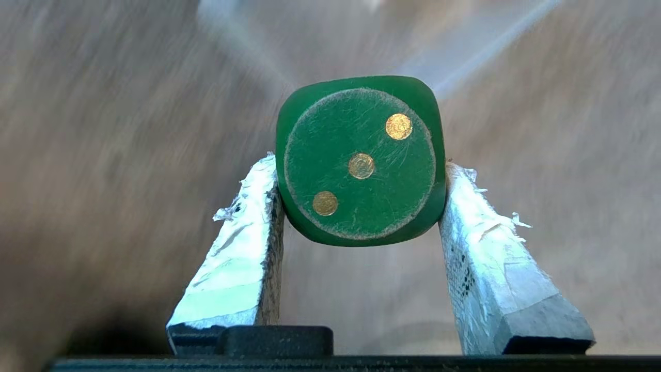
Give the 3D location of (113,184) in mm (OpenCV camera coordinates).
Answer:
(-257, -7, 390)

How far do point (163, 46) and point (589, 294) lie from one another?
2.694ft

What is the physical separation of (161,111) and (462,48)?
33.8 cm

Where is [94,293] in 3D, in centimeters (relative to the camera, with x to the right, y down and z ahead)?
(-33.3, 14.4, 46.5)

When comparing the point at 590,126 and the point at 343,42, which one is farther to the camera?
the point at 590,126

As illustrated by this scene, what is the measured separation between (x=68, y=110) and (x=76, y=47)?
0.07m

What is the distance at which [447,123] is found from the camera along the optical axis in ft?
1.35

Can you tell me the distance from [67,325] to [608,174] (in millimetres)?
836

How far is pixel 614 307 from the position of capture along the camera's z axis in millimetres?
687

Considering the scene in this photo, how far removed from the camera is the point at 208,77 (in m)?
0.35

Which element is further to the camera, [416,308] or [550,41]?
[416,308]

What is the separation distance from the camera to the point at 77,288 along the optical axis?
457mm

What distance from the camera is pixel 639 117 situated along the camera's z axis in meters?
0.46

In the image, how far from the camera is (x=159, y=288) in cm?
47.5

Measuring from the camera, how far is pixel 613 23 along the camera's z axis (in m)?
0.38

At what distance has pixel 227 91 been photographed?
35.6cm

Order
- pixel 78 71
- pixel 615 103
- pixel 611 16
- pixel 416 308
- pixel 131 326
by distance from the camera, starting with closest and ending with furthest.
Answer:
pixel 78 71 < pixel 611 16 < pixel 615 103 < pixel 131 326 < pixel 416 308

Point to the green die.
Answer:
(361, 160)
